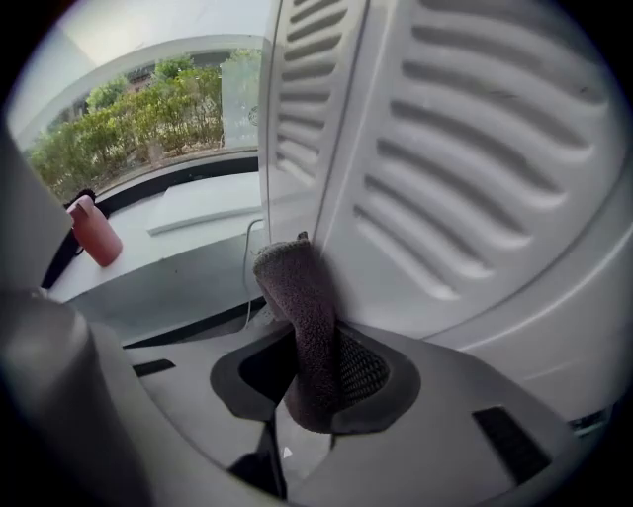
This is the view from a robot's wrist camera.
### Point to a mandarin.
No mandarin in this image

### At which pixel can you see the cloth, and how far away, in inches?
(294, 288), 2.8in

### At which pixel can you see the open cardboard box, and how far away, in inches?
Not in view

